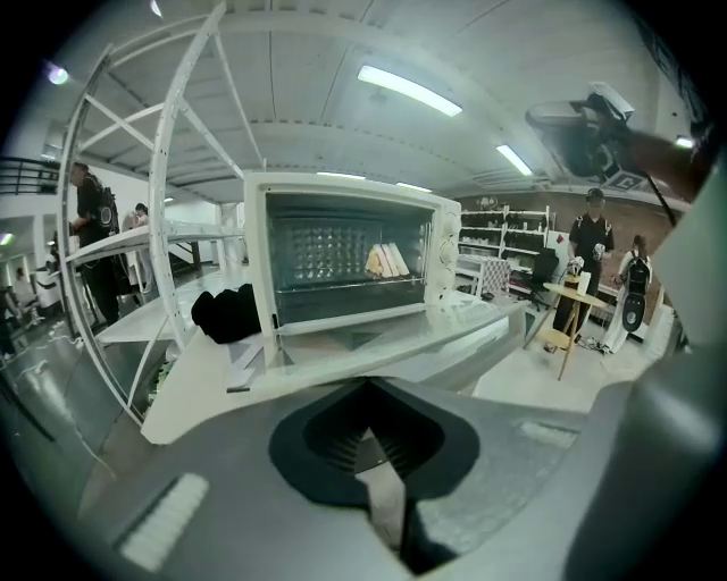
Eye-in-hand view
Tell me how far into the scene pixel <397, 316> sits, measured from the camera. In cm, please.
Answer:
36.2 cm
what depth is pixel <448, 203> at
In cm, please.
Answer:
32.3 cm
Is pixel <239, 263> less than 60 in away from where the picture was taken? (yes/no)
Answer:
no
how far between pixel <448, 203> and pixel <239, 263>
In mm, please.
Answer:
2552 mm
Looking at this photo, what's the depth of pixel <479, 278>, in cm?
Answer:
210.0 cm
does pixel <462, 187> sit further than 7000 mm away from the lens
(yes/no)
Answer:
no
